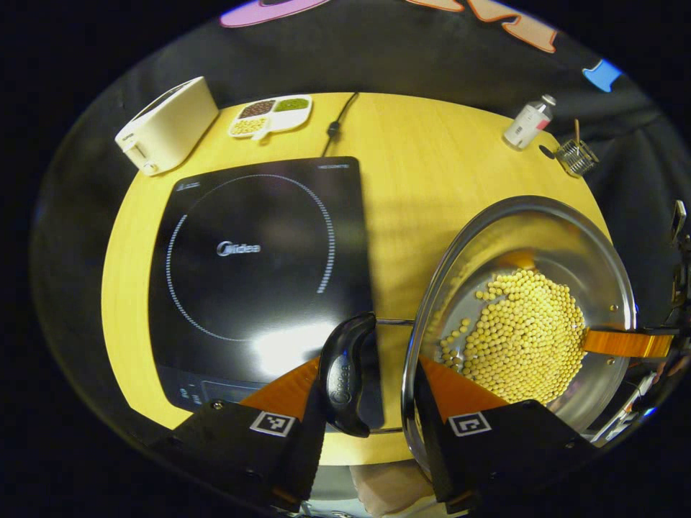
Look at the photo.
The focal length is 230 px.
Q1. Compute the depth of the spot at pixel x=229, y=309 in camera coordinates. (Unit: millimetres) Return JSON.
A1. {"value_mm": 200}

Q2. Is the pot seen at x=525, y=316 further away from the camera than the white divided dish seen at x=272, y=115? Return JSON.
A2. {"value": false}

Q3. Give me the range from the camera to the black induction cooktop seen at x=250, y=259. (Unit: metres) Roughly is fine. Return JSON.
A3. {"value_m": 0.22}

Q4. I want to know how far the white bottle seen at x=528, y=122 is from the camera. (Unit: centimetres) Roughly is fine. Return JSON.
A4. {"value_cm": 26}

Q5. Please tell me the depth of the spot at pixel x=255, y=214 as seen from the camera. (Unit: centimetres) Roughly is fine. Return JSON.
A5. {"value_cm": 23}

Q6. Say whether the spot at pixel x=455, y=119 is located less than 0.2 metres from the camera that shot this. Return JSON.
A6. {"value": false}

